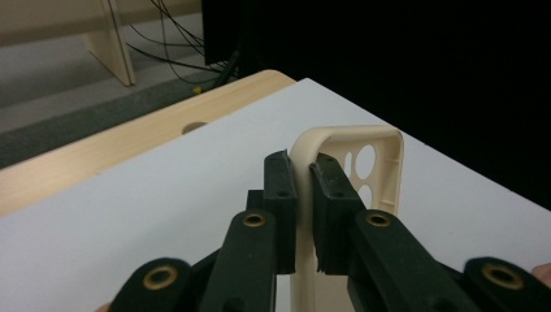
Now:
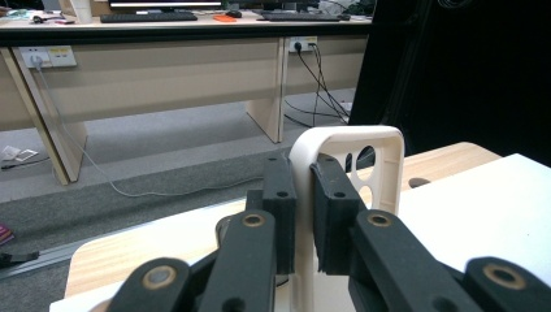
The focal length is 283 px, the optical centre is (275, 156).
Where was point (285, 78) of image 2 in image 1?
[114, 3]
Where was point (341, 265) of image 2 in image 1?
on the gripper
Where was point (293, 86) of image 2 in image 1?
[129, 13]
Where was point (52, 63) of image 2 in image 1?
out of view
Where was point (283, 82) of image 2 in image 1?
[114, 8]
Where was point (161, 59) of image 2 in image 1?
out of view
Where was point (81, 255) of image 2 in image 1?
out of view
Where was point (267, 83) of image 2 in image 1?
[90, 11]
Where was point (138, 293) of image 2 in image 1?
on the gripper
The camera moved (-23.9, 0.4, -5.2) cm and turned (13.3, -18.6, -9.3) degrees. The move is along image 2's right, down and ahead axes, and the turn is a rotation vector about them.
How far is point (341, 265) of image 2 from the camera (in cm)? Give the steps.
Same point in image 1: it moves with the camera, so can't triangulate
Depth by eye ≈ 8.2 cm
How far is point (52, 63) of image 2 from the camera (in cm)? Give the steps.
Same point in image 1: out of view, so can't triangulate
Depth by eye ≈ 118.4 cm
